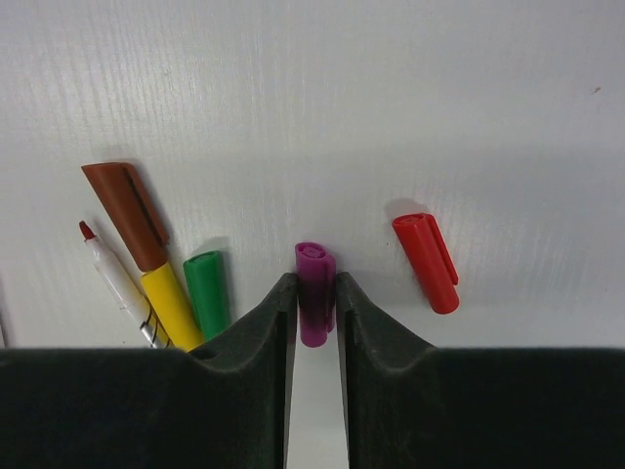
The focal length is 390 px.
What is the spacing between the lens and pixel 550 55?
118mm

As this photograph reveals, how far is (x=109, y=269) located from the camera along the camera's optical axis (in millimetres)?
144

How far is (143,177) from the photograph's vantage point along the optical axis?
135 mm

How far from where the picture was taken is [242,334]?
0.283 ft

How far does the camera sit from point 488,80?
0.121m

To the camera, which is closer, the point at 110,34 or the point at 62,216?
the point at 110,34

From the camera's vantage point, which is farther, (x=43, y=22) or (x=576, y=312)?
(x=576, y=312)

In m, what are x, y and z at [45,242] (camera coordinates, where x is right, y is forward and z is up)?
(-0.105, 0.146, -0.001)

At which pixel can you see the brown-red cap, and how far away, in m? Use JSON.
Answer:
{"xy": [125, 210], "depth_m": 0.131}

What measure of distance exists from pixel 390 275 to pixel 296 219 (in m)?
0.042

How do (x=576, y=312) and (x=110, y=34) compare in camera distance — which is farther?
(x=576, y=312)

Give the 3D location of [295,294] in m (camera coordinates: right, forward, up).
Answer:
(-0.008, 0.124, -0.018)

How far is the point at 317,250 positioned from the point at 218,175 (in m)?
0.044

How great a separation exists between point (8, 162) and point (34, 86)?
0.099ft

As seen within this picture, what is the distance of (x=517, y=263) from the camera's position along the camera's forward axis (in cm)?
14.5

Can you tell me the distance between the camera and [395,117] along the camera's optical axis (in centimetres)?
12.6

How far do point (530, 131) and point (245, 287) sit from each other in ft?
0.382

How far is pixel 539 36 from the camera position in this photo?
116 millimetres
